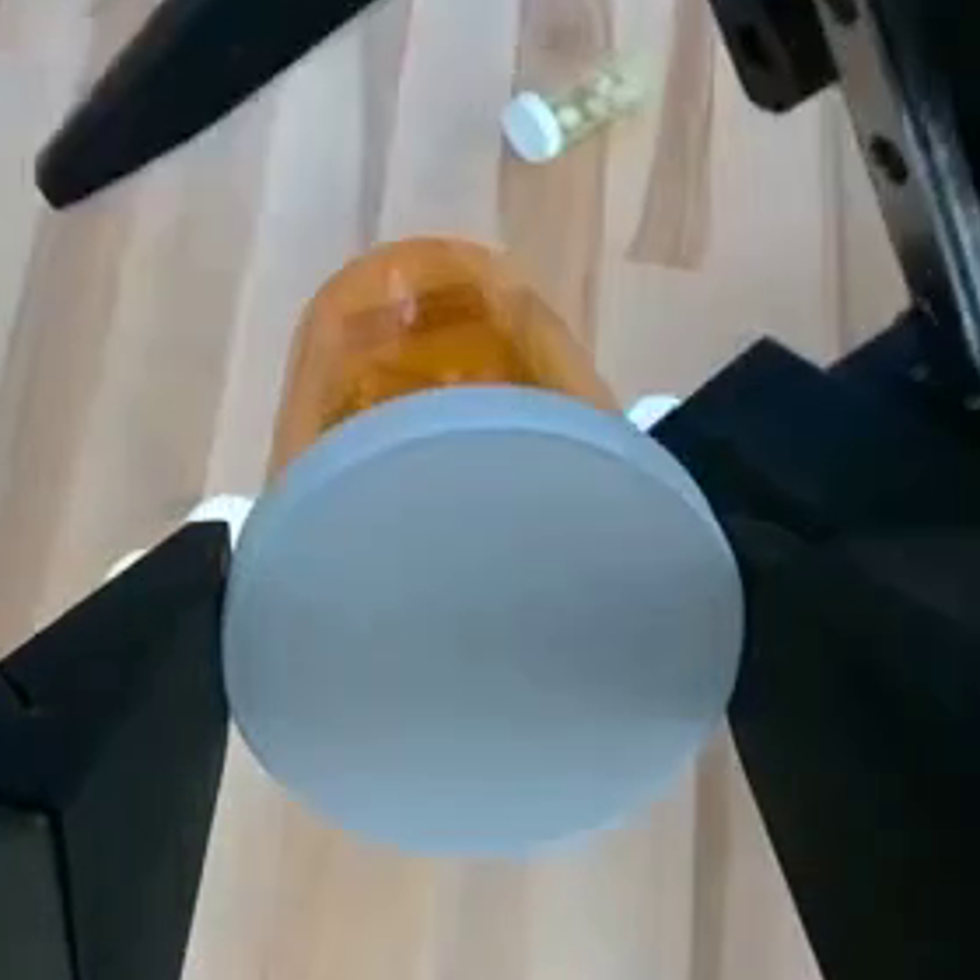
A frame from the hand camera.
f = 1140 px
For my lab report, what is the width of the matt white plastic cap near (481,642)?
1.7 inches.

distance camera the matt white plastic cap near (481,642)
3.7 inches.

